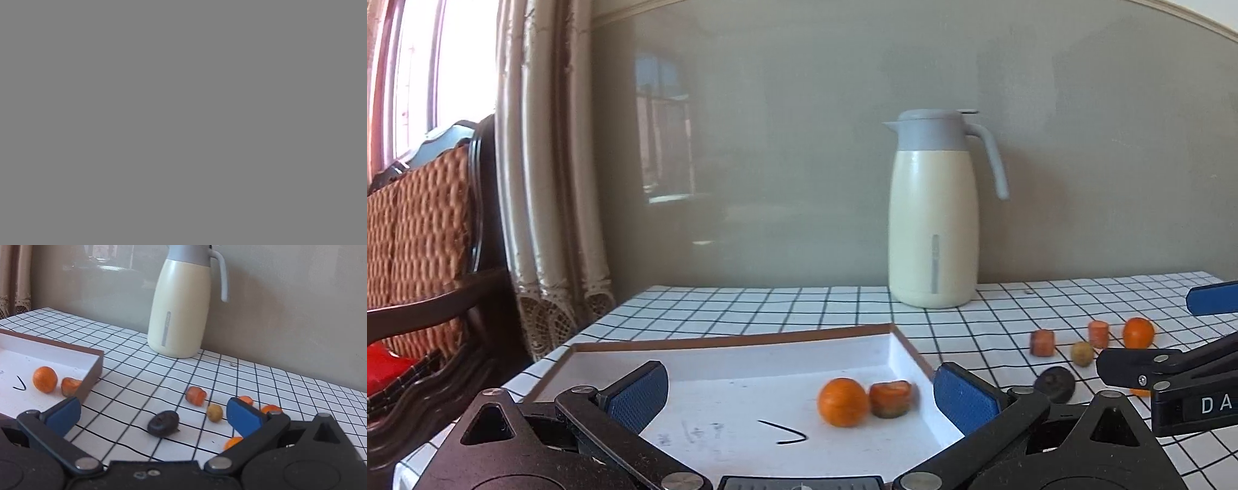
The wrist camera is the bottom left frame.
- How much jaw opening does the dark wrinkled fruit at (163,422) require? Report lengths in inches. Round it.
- 2 in
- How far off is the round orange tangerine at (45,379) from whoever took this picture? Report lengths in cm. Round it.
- 31 cm
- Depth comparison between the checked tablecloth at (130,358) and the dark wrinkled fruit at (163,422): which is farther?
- the checked tablecloth
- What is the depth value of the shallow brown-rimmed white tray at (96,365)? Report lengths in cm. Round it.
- 36 cm
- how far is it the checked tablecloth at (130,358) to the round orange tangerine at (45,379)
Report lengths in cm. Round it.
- 22 cm
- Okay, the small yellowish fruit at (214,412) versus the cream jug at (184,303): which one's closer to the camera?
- the small yellowish fruit
